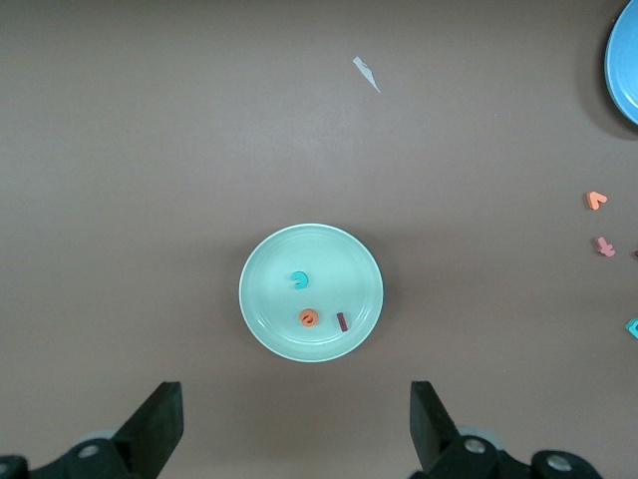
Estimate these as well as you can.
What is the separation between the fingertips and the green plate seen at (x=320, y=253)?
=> 14.8 inches
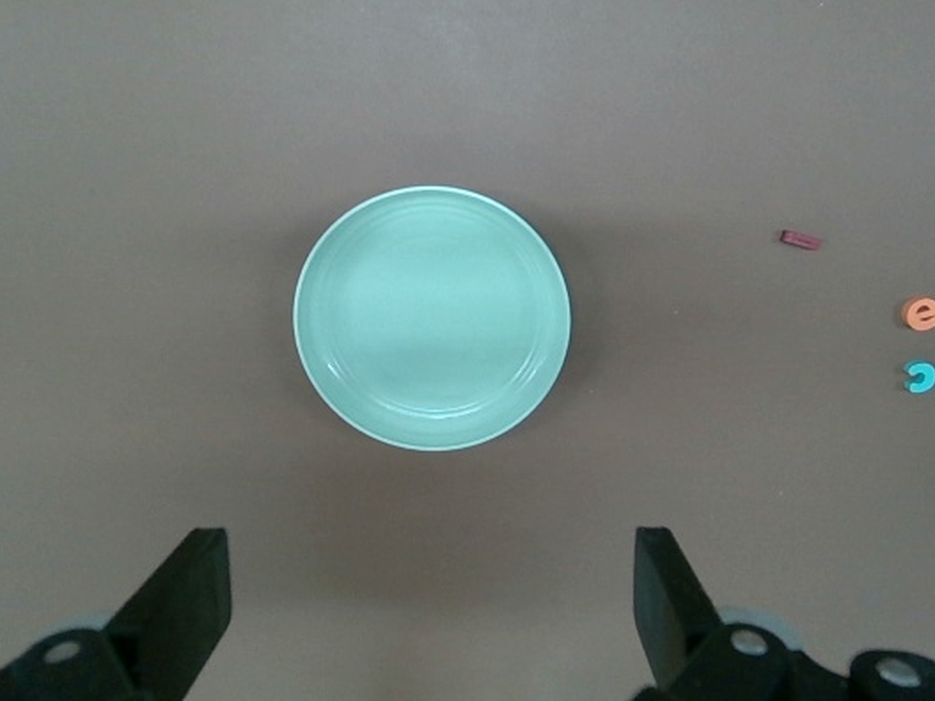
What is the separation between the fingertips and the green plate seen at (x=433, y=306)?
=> 13.6 inches
